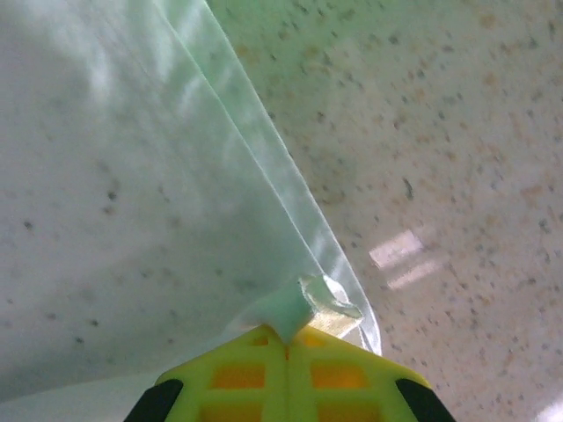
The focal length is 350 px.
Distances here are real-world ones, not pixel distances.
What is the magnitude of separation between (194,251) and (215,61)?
0.068 m

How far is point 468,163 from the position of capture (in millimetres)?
121

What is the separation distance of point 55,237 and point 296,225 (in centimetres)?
9.1

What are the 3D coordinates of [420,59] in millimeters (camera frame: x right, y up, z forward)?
(44, 50, 110)

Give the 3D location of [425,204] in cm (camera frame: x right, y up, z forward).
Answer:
(5.2, 0.4, 12.5)

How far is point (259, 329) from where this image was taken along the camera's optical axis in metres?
0.086

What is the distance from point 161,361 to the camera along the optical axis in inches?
5.84

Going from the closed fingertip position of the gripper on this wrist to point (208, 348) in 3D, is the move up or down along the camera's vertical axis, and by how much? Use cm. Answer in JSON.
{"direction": "down", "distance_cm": 2.2}

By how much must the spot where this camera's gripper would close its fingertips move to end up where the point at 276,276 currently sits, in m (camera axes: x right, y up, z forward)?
(-0.004, 0.010, 0.042)

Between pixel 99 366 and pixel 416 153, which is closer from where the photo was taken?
pixel 416 153

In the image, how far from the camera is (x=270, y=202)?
0.125 meters

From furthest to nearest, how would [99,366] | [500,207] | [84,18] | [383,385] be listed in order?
[99,366]
[500,207]
[84,18]
[383,385]

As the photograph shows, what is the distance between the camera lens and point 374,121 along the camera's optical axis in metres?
0.116

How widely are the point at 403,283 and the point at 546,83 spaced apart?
0.084m

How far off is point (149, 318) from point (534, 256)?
0.155m

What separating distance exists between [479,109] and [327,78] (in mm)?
52

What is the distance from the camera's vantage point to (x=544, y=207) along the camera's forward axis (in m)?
0.126

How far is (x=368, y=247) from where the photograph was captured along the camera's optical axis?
13.1 cm

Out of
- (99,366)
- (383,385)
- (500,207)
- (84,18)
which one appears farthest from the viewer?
(99,366)

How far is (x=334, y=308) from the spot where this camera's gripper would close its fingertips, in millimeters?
19

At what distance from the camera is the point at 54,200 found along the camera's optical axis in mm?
125

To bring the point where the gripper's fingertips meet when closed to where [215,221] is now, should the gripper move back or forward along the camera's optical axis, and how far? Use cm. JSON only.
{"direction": "forward", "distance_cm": 3.4}

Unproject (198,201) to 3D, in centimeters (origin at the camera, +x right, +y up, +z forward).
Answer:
(-3.1, 0.5, 12.5)

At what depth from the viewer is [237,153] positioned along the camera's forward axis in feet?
0.392

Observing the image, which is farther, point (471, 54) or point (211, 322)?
point (211, 322)

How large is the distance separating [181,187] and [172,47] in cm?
4.6
